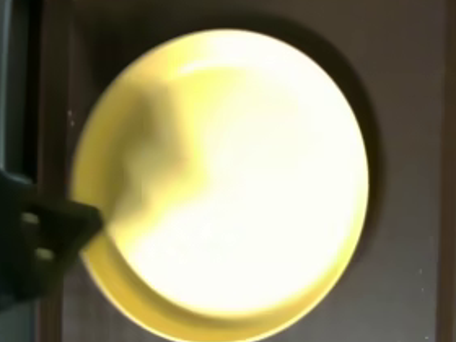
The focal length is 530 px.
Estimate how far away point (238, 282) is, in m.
0.336
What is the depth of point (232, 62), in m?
0.337
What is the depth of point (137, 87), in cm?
35.3
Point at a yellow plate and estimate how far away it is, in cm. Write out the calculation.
Location: (222, 171)
Edges: (192, 35), (250, 341)
Apparent size = sqrt((250 - 192)**2 + (341 - 35)**2) = 311 px
Physical size ~ 19.9 cm
Depth = focal length * physical size / apparent size = 530 * 19.9 / 311 = 33.9 cm
